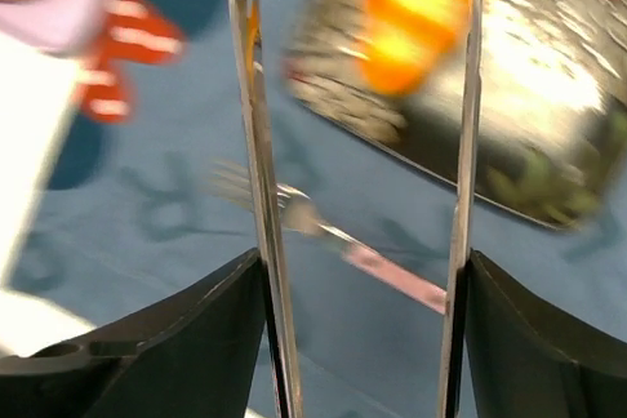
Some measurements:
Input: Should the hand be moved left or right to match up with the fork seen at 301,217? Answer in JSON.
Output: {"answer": "left"}
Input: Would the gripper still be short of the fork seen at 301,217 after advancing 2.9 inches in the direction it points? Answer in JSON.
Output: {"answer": true}
